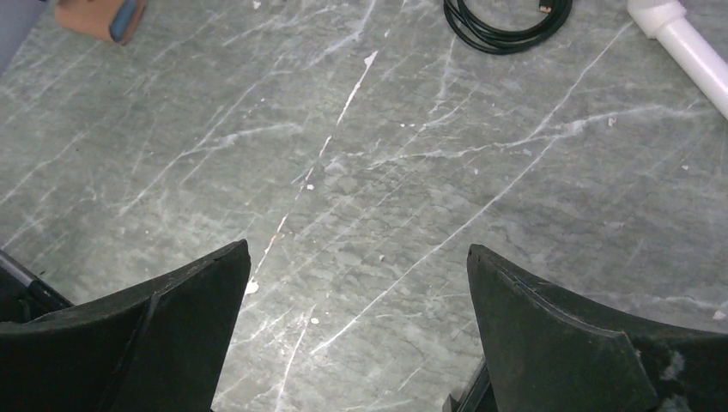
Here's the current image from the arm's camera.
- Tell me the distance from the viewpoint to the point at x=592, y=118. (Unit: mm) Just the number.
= 371
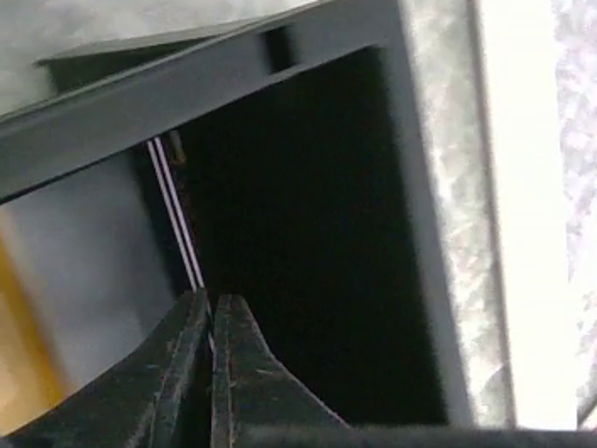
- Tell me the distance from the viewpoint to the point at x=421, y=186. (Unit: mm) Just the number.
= 161
